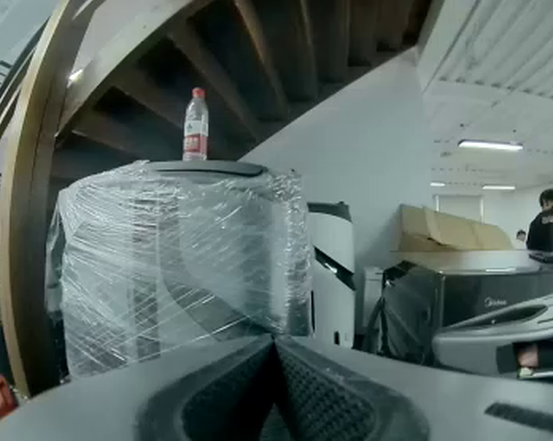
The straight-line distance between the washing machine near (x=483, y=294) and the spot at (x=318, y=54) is 160.5 cm.
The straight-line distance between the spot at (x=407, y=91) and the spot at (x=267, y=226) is 191.3 cm.
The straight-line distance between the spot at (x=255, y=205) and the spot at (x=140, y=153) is 103.6 cm.
